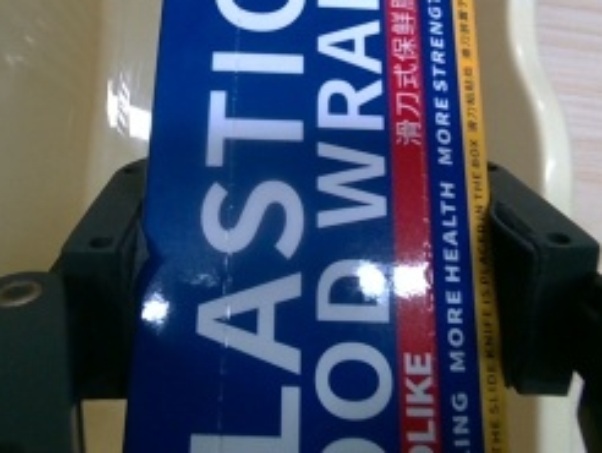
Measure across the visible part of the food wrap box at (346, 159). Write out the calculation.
Physical size ≈ 5.4 cm
Opposite edges: (150, 159), (483, 159)
Apparent size = 483 - 150 = 333 px
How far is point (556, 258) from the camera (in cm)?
7.2
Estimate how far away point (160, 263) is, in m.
0.080
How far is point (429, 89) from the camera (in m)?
0.088
